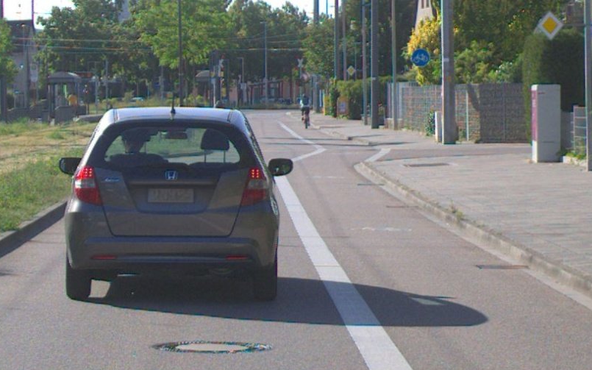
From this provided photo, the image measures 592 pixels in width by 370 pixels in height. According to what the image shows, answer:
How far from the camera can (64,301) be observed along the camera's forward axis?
64.7 ft

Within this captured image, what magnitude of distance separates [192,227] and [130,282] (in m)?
0.95

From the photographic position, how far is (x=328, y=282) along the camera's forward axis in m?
22.0

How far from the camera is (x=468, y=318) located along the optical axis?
18.7 metres

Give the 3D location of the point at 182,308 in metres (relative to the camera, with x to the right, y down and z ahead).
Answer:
(-0.86, 0.93, 19.12)

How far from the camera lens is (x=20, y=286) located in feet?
70.1

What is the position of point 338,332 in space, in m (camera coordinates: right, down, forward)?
(0.29, 1.00, 17.18)

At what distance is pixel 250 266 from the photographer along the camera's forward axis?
61.3ft

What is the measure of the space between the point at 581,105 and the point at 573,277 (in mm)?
31155

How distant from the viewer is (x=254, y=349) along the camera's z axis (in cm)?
1594

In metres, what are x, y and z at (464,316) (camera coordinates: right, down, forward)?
(1.25, 0.97, 18.82)

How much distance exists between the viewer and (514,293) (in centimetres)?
2122

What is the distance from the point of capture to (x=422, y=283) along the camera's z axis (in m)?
22.4

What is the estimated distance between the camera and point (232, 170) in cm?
1998

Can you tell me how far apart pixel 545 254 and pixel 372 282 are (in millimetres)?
3643
